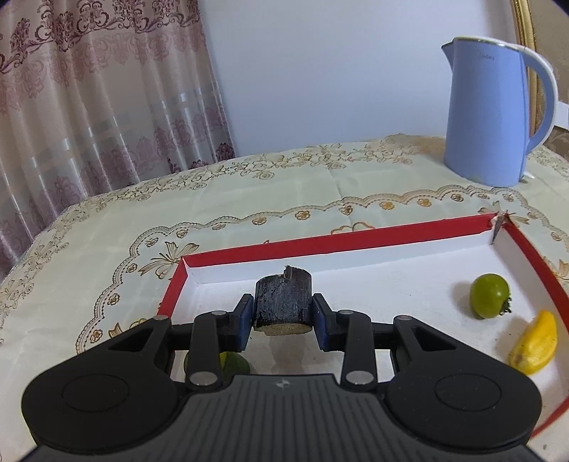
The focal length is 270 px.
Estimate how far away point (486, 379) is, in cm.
4.8
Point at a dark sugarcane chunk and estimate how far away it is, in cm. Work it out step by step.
Location: (283, 297)
Edge pixels: (254, 300), (310, 300)
Apparent size = 310 - 254 = 56 px
Actual size ≈ 2.8 cm
Distance from the camera = focal length × actual size / apparent size = 270 × 2.8 / 56 = 13.5 cm
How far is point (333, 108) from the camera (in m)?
0.984
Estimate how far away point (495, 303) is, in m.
0.141
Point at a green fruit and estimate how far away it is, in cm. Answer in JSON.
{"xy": [490, 299], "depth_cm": 14.3}
